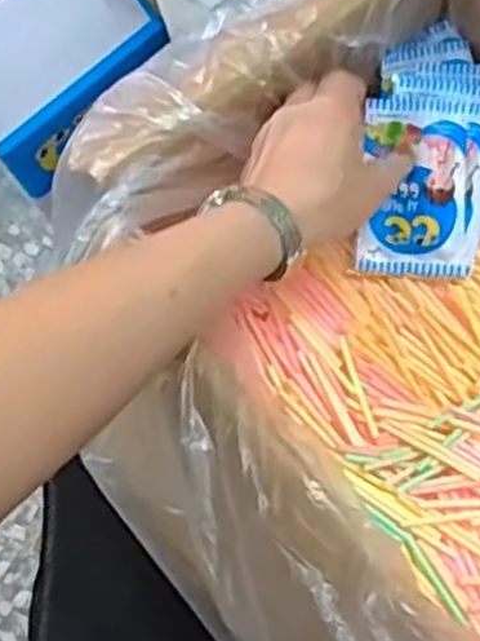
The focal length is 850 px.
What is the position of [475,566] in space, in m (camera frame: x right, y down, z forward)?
(0.126, 0.131, 0.454)

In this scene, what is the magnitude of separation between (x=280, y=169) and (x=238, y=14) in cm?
14.1

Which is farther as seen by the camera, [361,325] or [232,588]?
[361,325]

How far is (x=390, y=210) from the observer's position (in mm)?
520

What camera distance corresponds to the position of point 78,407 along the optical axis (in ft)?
1.12

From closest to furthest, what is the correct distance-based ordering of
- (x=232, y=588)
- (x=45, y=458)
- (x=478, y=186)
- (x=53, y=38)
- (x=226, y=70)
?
(x=45, y=458), (x=232, y=588), (x=226, y=70), (x=478, y=186), (x=53, y=38)

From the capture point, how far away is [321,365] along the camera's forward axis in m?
0.50

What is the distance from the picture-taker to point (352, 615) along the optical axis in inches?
13.26

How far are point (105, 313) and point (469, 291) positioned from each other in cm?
27.0

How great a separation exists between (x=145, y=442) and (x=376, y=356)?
158mm

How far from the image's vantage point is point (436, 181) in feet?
1.66

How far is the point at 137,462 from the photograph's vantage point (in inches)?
16.73

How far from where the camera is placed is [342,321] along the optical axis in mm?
514

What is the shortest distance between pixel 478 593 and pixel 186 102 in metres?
0.30

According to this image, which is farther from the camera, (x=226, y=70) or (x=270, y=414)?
(x=226, y=70)

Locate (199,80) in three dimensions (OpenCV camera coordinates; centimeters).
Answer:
(-2.2, -12.8, 45.2)

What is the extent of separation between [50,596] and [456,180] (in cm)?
36.4

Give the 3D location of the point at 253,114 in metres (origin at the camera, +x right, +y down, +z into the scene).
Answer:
(0.007, -0.114, 0.467)

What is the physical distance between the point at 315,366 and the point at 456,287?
106 millimetres

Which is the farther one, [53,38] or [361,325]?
[53,38]

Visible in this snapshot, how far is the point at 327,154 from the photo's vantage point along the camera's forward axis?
410 millimetres

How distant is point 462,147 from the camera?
0.51 m

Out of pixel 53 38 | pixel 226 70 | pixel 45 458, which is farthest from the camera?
pixel 53 38
